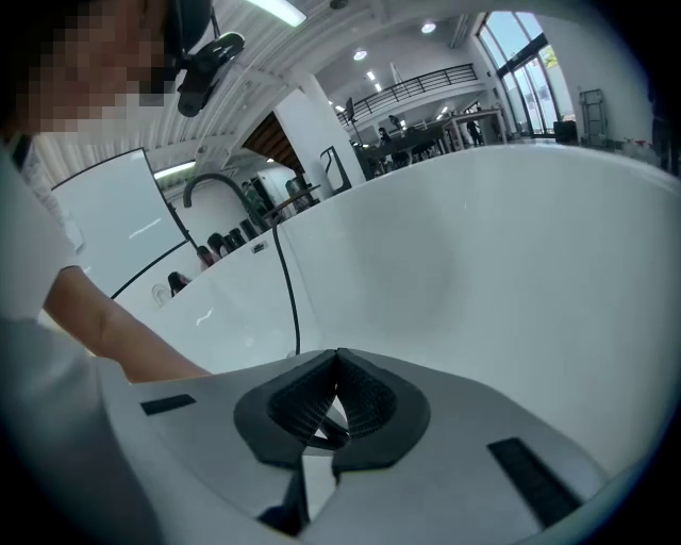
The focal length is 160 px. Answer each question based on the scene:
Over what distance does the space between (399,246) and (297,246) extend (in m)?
0.307

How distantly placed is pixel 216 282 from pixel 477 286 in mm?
1096

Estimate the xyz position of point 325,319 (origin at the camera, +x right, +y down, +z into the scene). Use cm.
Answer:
(-4.6, 18.6, 58.0)

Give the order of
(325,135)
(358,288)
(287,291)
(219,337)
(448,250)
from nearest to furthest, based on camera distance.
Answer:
(448,250) < (358,288) < (287,291) < (219,337) < (325,135)

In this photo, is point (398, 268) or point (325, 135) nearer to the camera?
point (398, 268)

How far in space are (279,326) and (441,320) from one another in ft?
2.111

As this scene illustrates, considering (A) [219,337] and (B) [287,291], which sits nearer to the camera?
(B) [287,291]

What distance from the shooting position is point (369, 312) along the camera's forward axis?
498mm

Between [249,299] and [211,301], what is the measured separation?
1.064ft

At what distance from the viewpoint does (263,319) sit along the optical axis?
2.356 feet

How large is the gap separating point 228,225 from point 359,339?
4795 millimetres

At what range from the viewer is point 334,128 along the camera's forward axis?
2.147m

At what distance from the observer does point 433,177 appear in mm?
299

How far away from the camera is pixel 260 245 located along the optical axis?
0.568 meters

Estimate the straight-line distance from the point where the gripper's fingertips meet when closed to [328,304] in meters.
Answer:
0.446

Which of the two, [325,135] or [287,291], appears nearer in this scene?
[287,291]

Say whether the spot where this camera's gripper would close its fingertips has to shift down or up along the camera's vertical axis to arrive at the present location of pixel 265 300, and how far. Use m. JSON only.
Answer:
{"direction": "down", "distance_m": 0.083}

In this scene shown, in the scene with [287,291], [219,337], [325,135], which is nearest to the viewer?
[287,291]

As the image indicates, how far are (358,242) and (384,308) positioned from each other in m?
0.216

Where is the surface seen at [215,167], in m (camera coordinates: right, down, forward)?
(-3.282, -2.752, 3.274)

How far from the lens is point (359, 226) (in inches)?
16.01

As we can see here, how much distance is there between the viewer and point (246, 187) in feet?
13.508

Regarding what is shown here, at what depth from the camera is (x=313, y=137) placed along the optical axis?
2933mm

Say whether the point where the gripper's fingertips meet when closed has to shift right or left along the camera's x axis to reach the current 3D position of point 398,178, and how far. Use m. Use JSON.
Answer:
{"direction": "right", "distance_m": 0.148}

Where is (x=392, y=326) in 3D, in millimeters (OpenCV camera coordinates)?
(176, 183, 488)

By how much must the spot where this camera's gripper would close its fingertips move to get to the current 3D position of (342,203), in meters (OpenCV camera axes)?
(0.019, -0.223, 0.289)

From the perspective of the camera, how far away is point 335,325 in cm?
57.2
